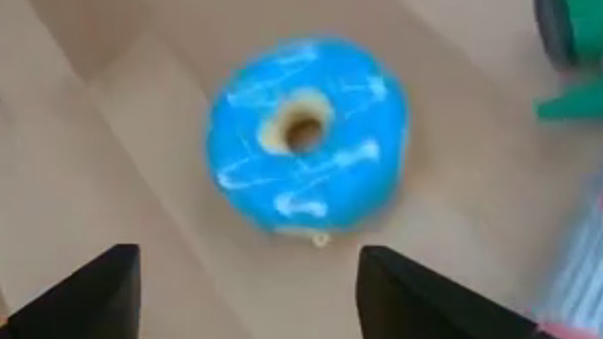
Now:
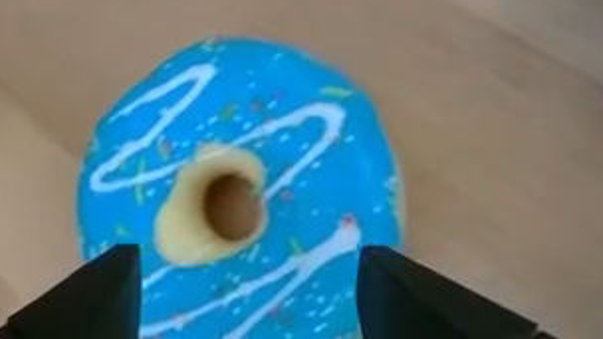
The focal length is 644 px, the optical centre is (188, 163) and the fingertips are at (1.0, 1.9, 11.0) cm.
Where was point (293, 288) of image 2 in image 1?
[334, 173]
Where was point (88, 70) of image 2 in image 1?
[229, 43]
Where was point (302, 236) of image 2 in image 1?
[346, 146]
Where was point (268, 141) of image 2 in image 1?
[341, 96]
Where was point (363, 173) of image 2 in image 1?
[388, 117]
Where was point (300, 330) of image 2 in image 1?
[332, 198]
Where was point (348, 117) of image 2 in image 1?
[389, 94]
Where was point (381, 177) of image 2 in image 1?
[400, 126]
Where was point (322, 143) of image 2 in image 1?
[372, 102]
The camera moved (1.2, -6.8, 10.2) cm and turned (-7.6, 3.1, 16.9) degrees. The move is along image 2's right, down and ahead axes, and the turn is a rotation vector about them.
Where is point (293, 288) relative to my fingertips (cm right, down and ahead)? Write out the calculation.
Same point in image 1: (334, 173)
Lens distortion: small
With the camera's turn undone = (334, 173) rotated by (7.6, -3.1, -16.9) degrees = (284, 51)
Disparity in y = 51 - 288 = -237 px
Pixels from centre = 51 - 163 = -112 px
Depth = (focal length * move down - pixels from centre * move ahead) / disparity = (644 * (-6.8) - (-112) * 10.2) / (-237) = (-4379.2 - (-1142.4)) / (-237) = -3236.8 / (-237) = 13.7 cm
Right of the camera = (x - centre x) * depth / focal length = (293 - 188) * 13.7 / 644 = 2.2 cm
Down from the camera = (y - centre y) * depth / focal length = (288 - 163) * 13.7 / 644 = 2.7 cm
From the fingertips = (right, down, depth) - fingertips = (2.2, 2.7, 13.7) - (1.0, 1.9, 11.0) = (1.2, 0.8, 2.7) cm
Between the fingers? no
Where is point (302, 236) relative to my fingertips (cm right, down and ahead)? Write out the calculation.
Same point in image 1: (346, 146)
Lens distortion: small
With the camera's turn undone = (346, 146) rotated by (7.6, -3.1, -16.9) degrees = (288, 21)
Disparity in y = 21 - 236 = -215 px
Pixels from centre = 21 - 163 = -142 px
Depth = (focal length * move down - pixels from centre * move ahead) / disparity = (644 * (-6.8) - (-142) * 10.2) / (-215) = (-4379.2 - (-1448.4)) / (-215) = -2930.8 / (-215) = 13.6 cm
Right of the camera = (x - centre x) * depth / focal length = (302 - 188) * 13.6 / 644 = 2.4 cm
Down from the camera = (y - centre y) * depth / focal length = (236 - 163) * 13.6 / 644 = 1.5 cm
From the fingertips = (right, down, depth) - fingertips = (2.4, 1.5, 13.6) - (1.0, 1.9, 11.0) = (1.4, -0.4, 2.6) cm
Between the fingers? no
